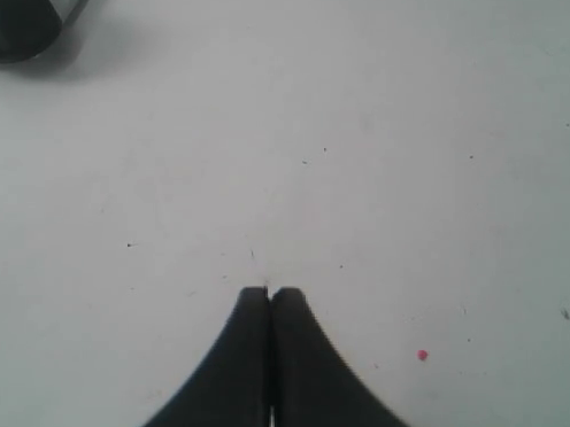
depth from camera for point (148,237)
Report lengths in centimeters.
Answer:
Approximately 28.8 centimeters.
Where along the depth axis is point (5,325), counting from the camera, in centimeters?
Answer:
Approximately 25.9 centimeters.
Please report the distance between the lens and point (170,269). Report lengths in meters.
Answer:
Approximately 0.273 meters.
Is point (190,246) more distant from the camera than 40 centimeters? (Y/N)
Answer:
N.
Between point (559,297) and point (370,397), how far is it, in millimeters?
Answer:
Approximately 201 millimeters.
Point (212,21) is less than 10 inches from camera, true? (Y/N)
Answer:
N.
